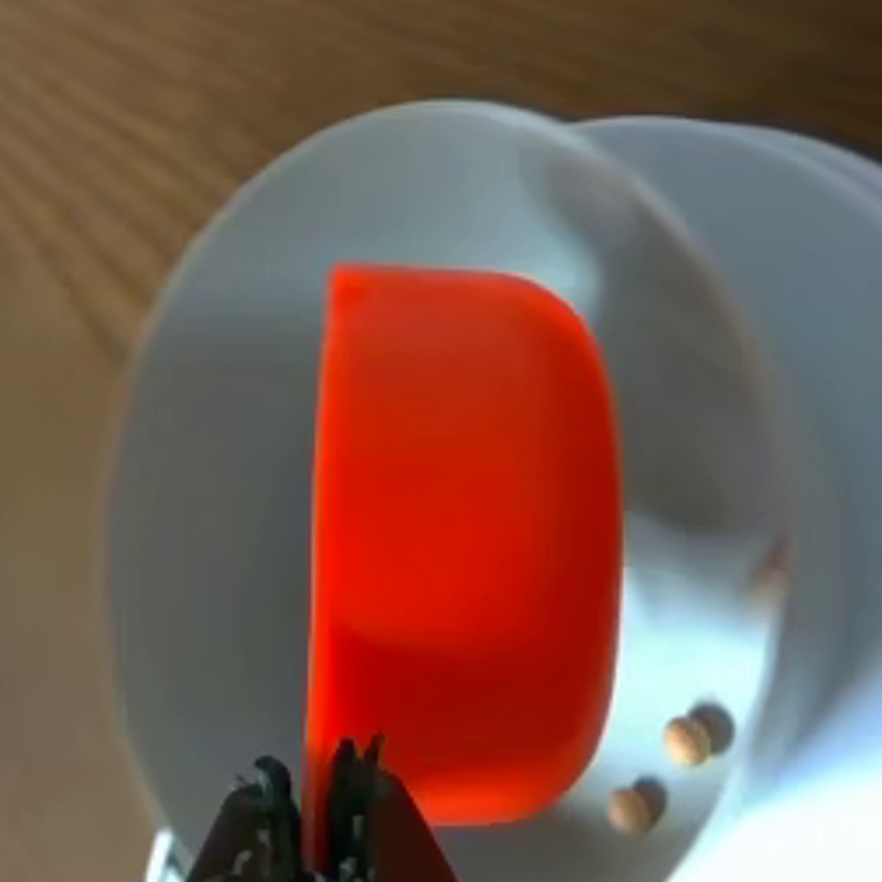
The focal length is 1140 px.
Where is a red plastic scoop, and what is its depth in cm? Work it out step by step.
Position in the image: (470, 470)
Endpoints: (456, 824), (474, 275)
Size in the image = sqrt((474 - 456)^2 + (824 - 275)^2) = 549 px
Physical size: about 5.7 cm
Depth = focal length * physical size / size in the image = 1140 * 5.7 / 549 = 11.8 cm
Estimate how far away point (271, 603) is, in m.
0.210
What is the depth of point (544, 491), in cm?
11.0
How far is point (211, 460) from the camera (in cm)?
20.4
